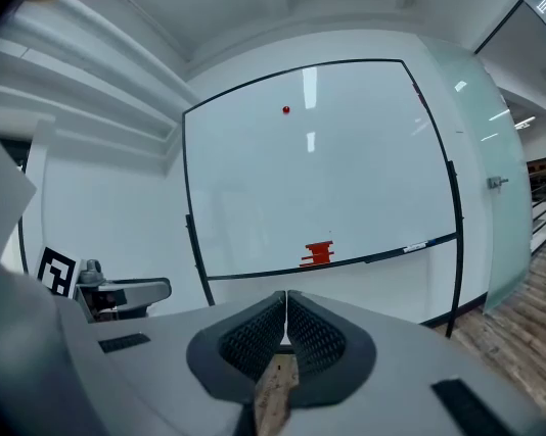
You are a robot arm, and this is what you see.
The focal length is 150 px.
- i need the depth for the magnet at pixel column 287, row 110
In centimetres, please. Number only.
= 55.3
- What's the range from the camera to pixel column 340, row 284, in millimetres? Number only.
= 849
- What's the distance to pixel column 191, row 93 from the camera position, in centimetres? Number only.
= 84.9
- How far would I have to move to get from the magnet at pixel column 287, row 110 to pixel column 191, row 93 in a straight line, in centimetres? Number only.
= 82.4
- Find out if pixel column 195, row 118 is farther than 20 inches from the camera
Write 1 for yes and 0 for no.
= 1
